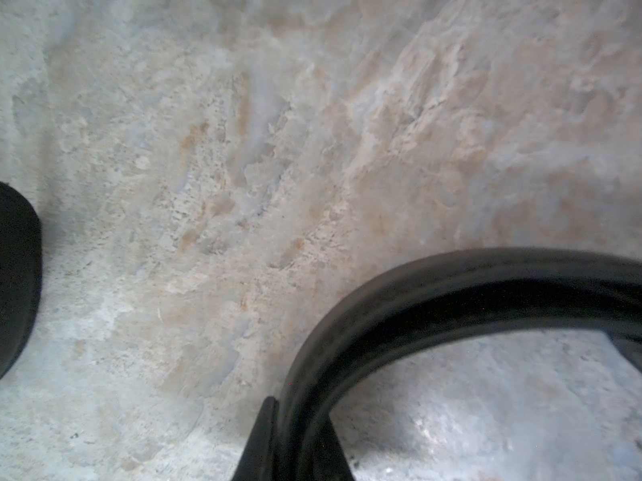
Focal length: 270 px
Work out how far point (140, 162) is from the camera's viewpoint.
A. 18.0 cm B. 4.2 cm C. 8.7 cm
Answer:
C. 8.7 cm
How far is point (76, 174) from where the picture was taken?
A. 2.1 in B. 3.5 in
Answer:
B. 3.5 in
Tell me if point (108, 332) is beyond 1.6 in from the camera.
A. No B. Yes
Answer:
B. Yes
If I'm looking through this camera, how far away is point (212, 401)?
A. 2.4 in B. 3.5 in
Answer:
B. 3.5 in
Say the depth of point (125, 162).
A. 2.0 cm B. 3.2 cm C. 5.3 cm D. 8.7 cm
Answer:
D. 8.7 cm
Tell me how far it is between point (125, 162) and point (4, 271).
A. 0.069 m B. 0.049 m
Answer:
B. 0.049 m
